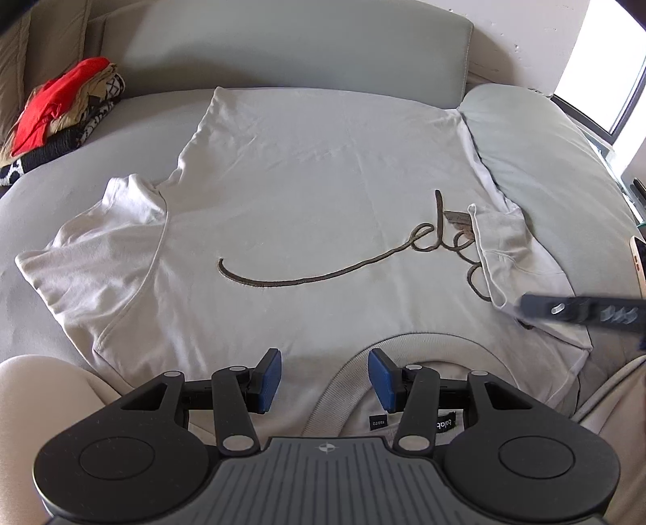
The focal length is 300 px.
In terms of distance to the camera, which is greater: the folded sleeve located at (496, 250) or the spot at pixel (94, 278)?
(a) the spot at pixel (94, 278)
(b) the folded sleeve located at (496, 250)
b
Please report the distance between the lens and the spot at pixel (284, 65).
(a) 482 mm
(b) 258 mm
a
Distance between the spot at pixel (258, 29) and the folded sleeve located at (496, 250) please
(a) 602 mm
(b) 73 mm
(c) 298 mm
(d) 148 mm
a
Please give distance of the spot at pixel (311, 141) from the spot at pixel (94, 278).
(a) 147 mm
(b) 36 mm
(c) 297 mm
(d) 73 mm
c
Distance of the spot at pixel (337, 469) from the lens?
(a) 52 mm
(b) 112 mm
a
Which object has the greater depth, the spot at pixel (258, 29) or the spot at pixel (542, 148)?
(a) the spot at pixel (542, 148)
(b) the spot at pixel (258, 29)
b
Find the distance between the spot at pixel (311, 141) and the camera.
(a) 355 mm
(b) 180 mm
a
